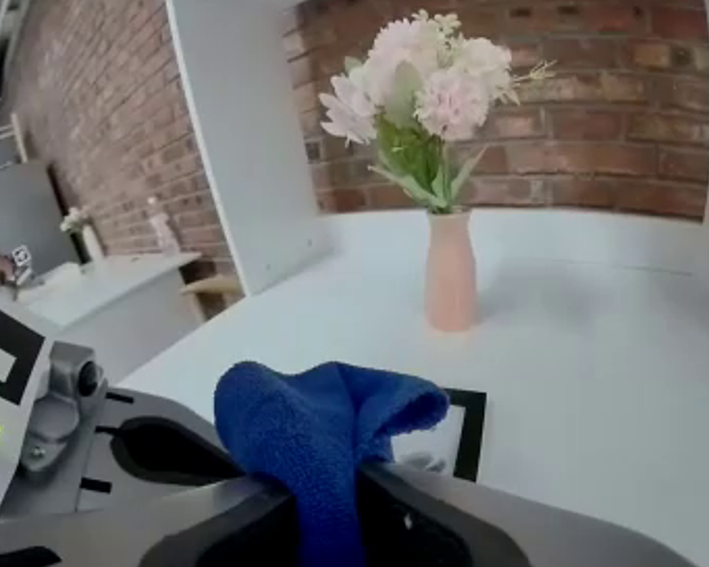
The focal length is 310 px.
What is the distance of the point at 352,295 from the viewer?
0.46 m

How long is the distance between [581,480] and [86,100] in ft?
6.23

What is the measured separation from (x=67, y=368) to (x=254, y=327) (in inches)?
12.39

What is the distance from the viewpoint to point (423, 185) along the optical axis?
0.881 feet

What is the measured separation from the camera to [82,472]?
9.2cm

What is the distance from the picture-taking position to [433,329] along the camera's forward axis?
350 millimetres

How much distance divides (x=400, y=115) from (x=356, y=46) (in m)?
0.47

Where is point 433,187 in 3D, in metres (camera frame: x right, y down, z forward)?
(0.069, -0.084, 0.269)

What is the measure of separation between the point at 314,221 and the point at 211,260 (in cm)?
57.2

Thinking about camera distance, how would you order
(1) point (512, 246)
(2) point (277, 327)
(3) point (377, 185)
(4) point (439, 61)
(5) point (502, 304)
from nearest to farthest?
(4) point (439, 61) → (5) point (502, 304) → (2) point (277, 327) → (1) point (512, 246) → (3) point (377, 185)

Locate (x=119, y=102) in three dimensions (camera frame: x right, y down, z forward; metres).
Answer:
(-0.883, -0.713, 0.949)

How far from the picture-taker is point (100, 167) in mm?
1203

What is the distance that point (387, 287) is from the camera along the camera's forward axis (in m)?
0.47

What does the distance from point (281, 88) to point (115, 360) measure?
0.85 m

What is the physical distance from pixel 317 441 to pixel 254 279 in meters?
0.47

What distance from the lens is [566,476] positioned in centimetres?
16.2

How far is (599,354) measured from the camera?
259 mm

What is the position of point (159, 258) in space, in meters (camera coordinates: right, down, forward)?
(-0.746, -0.106, 1.084)

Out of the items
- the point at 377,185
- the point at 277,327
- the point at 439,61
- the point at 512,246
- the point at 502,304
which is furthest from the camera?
the point at 377,185

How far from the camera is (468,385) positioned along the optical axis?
0.26 meters

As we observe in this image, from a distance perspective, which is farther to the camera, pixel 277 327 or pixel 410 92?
pixel 277 327

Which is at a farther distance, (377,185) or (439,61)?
(377,185)
